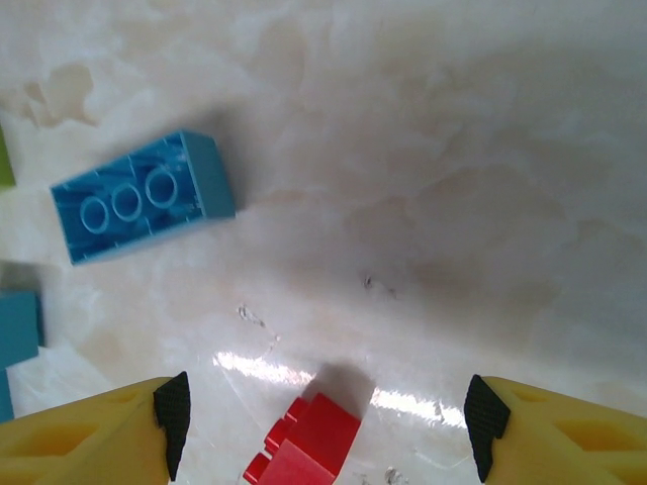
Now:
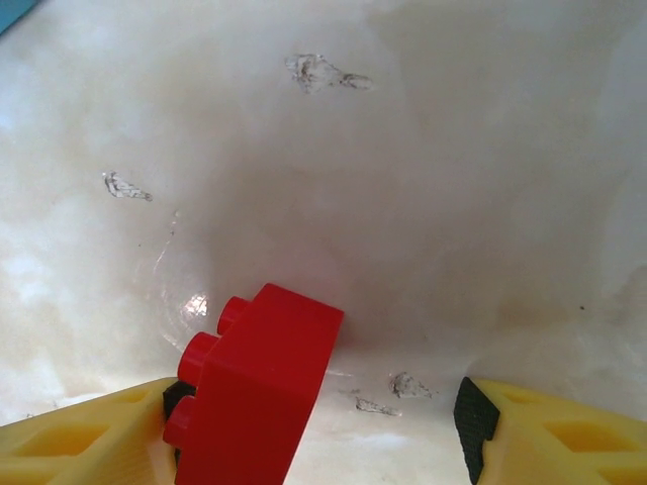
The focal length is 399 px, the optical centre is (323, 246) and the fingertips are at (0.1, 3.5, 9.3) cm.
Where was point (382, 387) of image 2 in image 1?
[381, 476]
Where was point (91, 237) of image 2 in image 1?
[220, 338]
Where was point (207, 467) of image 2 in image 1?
out of view
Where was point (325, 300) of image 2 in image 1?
[350, 410]
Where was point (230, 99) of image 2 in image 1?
[325, 285]
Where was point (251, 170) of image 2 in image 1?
[327, 324]
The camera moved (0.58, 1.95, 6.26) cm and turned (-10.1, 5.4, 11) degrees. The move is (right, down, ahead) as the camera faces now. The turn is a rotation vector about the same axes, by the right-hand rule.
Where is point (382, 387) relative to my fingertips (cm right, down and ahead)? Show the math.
Match in image 1: (381, 476)
Lens distortion: small
Without the rotation = (381, 476) rotated by (10.1, -5.4, -11) degrees = (373, 378)
Shift in x = 373 − 382 = -9 px, too small to triangulate
Depth by eye ≈ 9.3 cm
Right of the camera = (x − centre x) × depth ÷ focal length = (382 − 323) × 9.3 ÷ 399 = 1.4 cm
Down from the camera = (y − centre y) × depth ÷ focal length = (387 − 246) × 9.3 ÷ 399 = 3.3 cm
Offset = (right, down, depth) − fingertips = (1.4, 3.3, 9.3) − (0.1, 3.5, 9.3) = (1.3, -0.2, 0.0) cm
Between the fingers? yes
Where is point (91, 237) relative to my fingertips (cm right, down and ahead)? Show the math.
Match in image 1: (220, 338)
Lens distortion: small
Without the rotation = (220, 338) rotated by (10.1, -5.4, -11) degrees = (196, 289)
Shift in x = 196 − 91 = 105 px
Pixels from centre = 196 − 323 = -127 px
Depth = (focal length × move right − pixels from centre × move ahead) ÷ shift = (399 × 0.58 − (-127) × 6.26) ÷ 105 = (231.42 − (-795.02)) ÷ 105 = 1026.44 ÷ 105 = 9.8 cm
Right of the camera = (x − centre x) × depth ÷ focal length = (91 − 323) × 9.8 ÷ 399 = -5.7 cm
Down from the camera = (y − centre y) × depth ÷ focal length = (237 − 246) × 9.8 ÷ 399 = -0.2 cm
Offset = (right, down, depth) − fingertips = (-5.7, -0.2, 9.8) − (0.1, 3.5, 9.3) = (-5.8, -3.7, 0.5) cm
Between the fingers? no
